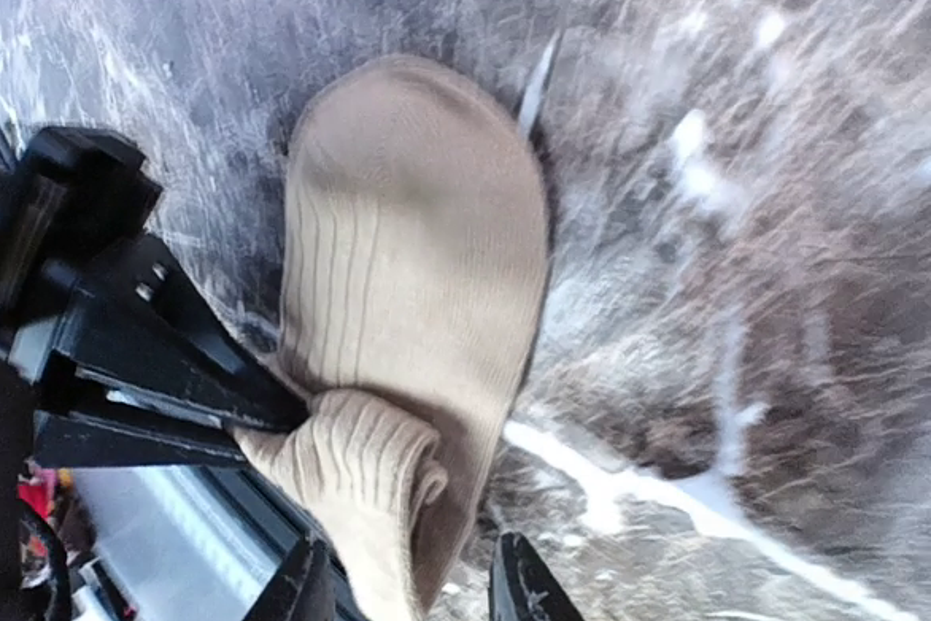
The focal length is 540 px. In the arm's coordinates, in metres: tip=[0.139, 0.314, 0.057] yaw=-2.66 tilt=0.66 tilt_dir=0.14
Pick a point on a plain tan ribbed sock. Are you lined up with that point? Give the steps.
Plain tan ribbed sock: at (417, 205)
Going straight down, the gripper lands at: (520, 478)
Gap right in the picture ≈ -0.023 m
Gap up in the picture ≈ 0.067 m
Picture right, in the arm's axes = (cos(yaw), sin(yaw)) = (cos(-2.66), sin(-2.66)) = (-0.886, -0.463)
Picture up, in the arm's axes = (-sin(yaw), cos(yaw)) = (0.463, -0.886)
Move = gap right × picture right + gap up × picture up = -0.023 × (-0.886, -0.463) + 0.067 × (0.463, -0.886) = (0.051, -0.049) m
New position = tip + move = (0.139, 0.314) + (0.051, -0.049) = (0.190, 0.265) m
Distance to move = √(0.051² + (-0.049)²) = 0.071 m
Lined up (within 0.02 m)? 0.071 ≥ 0.02, so no
